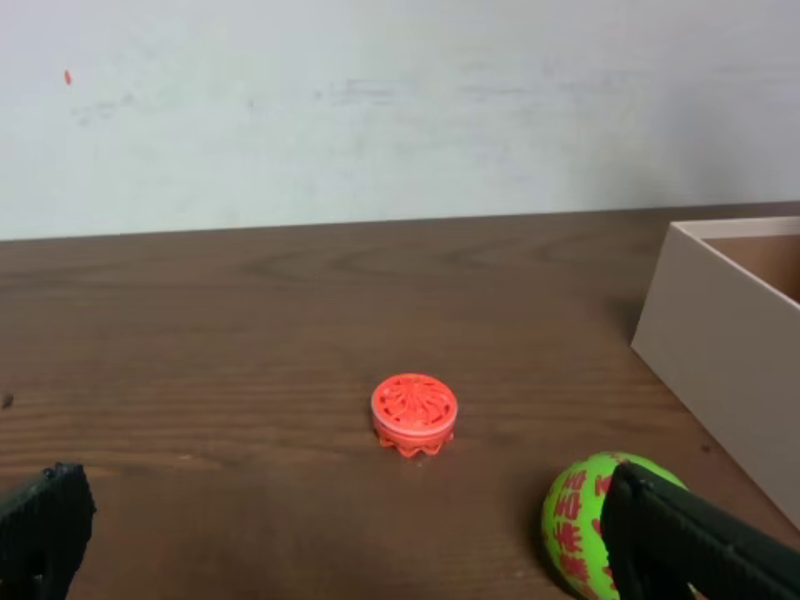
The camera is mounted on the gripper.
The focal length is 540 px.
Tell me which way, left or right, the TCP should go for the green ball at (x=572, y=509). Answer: Right
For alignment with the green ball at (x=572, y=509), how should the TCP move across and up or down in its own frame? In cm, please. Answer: 10.1 cm to the right, then 11.0 cm down
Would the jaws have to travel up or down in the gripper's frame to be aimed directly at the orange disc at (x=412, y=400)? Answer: Down
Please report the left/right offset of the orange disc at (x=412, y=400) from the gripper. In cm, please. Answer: 4.5 cm to the right
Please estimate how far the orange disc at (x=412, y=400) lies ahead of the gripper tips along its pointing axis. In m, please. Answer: Approx. 0.201 m
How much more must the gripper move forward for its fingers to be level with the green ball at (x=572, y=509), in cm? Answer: Approx. 9.8 cm
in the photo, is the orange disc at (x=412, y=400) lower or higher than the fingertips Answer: Higher
